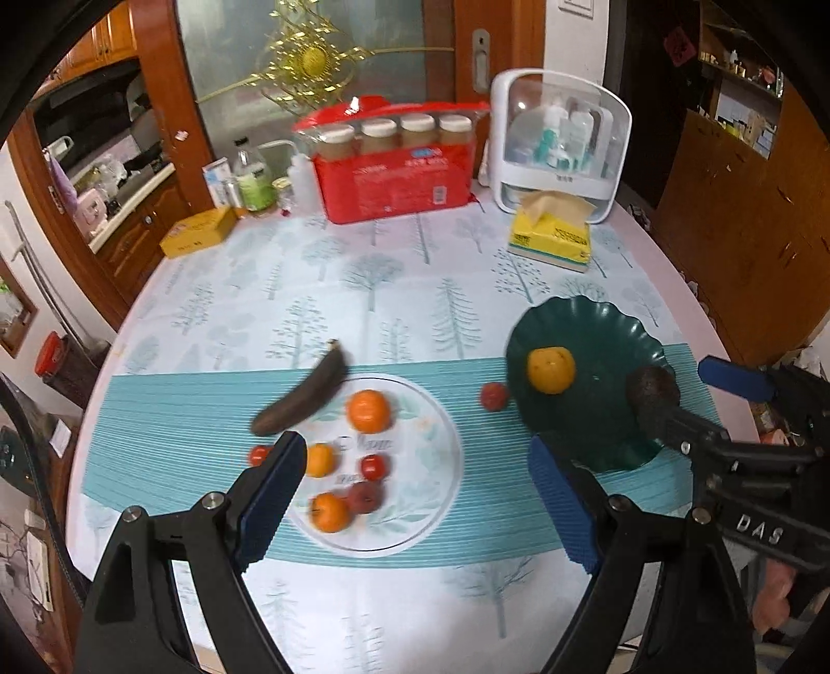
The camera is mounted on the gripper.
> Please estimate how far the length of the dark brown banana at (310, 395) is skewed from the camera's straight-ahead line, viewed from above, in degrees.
41°.
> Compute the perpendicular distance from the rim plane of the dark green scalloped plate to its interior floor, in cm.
2.0 cm.
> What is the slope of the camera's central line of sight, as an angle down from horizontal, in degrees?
52°.
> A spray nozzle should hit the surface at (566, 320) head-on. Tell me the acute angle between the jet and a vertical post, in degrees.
23°.
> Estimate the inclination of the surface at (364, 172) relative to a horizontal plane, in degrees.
85°.
